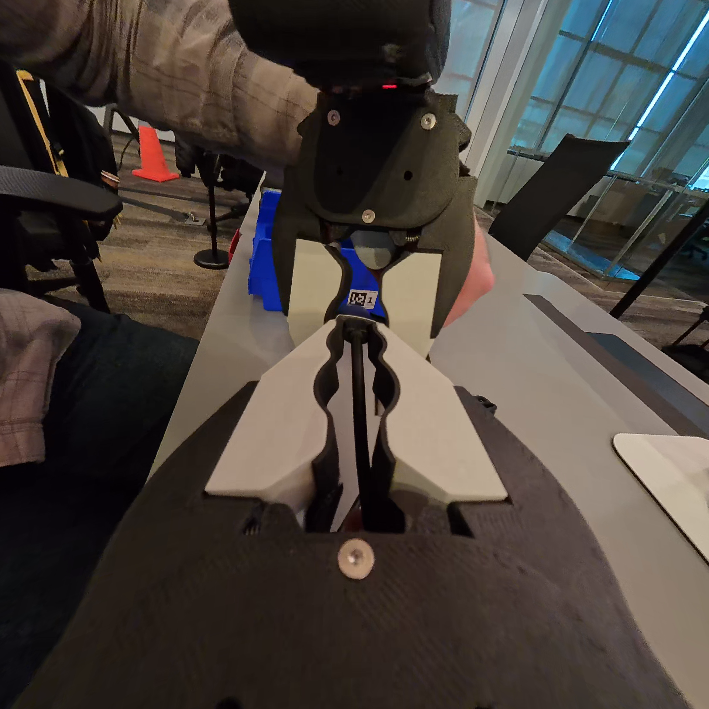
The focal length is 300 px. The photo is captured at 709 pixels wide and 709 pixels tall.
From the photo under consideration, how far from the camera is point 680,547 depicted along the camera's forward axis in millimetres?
255

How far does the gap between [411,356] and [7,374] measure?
34.0 centimetres

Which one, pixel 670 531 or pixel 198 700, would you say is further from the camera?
pixel 670 531

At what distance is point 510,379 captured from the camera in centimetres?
39.2

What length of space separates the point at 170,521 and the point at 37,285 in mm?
1642

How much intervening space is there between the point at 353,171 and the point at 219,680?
15.6 cm

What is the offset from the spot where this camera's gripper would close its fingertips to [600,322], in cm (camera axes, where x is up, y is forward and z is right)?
(4.9, 43.8, 48.7)

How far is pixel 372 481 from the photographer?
9.3cm

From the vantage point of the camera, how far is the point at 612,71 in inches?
160.31

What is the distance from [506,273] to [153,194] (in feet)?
10.21

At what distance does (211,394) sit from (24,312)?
0.21 meters

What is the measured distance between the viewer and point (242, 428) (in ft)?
0.26

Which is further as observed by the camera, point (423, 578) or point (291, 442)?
point (291, 442)

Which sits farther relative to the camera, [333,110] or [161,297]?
[161,297]

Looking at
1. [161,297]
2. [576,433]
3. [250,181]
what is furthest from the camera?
[250,181]

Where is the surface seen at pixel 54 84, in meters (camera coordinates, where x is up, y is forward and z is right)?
(0.214, 0.235, -0.237)

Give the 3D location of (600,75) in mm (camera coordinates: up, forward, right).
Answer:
(3841, 4090, 3389)

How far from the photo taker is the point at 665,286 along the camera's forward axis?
3371 millimetres

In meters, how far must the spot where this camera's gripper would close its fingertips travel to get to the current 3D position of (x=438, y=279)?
0.05

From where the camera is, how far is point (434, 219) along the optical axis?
134 mm

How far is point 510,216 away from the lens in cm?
127.1

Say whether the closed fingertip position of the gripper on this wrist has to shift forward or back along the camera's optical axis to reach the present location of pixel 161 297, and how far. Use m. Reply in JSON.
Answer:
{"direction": "forward", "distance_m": 1.376}

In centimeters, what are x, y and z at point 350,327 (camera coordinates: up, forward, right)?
(1.3, 13.7, -0.2)

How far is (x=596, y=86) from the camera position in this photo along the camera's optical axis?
417.0 cm

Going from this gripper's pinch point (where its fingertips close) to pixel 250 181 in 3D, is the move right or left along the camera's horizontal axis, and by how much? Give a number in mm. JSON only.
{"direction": "left", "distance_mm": 695}

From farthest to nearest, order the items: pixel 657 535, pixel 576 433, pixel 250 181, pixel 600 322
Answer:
1. pixel 250 181
2. pixel 600 322
3. pixel 576 433
4. pixel 657 535

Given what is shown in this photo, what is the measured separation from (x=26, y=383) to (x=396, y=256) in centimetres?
32.6
